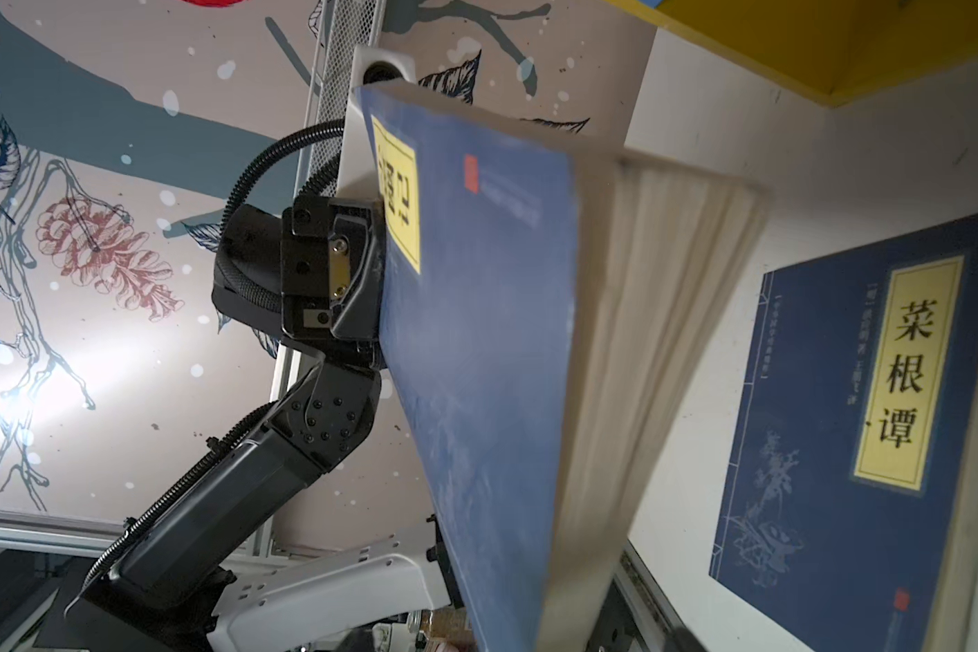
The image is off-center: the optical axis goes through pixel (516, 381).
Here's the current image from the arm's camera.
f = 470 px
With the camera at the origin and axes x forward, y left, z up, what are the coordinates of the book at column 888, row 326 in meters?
(0.214, -0.169, 0.025)
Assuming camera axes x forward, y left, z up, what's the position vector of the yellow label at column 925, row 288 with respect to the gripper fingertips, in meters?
(0.106, -0.176, 0.089)
